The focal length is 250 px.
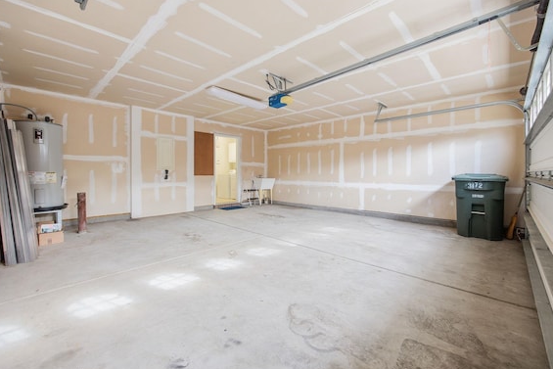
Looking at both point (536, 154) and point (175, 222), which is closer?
point (536, 154)

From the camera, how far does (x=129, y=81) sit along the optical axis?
13.4 ft

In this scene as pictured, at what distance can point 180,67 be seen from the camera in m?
3.45

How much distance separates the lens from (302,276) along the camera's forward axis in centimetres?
259

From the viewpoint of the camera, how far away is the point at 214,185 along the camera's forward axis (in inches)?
285

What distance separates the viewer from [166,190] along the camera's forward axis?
6.31 meters

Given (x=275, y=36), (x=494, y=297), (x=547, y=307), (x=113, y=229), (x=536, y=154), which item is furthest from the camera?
(x=113, y=229)

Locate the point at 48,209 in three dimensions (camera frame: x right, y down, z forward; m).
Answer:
(-3.54, 0.38, 4.05)

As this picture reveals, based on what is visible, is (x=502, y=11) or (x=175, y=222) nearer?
(x=502, y=11)

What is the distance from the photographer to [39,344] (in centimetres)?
165

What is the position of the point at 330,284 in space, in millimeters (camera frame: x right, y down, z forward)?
(528, 956, 2409)

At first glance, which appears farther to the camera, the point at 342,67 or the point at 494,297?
the point at 342,67

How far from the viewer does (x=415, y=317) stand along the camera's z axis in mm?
1841

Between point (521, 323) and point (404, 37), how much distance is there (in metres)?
2.70

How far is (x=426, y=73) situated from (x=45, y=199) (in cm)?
609

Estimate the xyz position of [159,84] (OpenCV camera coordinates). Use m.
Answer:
(-1.95, -1.69, 4.20)

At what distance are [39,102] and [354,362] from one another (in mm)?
6297

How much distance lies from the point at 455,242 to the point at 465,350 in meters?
2.72

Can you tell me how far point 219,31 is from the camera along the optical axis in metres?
2.55

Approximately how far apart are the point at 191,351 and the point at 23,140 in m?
4.33

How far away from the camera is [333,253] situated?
130 inches

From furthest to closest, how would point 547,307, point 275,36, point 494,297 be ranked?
1. point 275,36
2. point 494,297
3. point 547,307

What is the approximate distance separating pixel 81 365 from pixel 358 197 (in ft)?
18.7
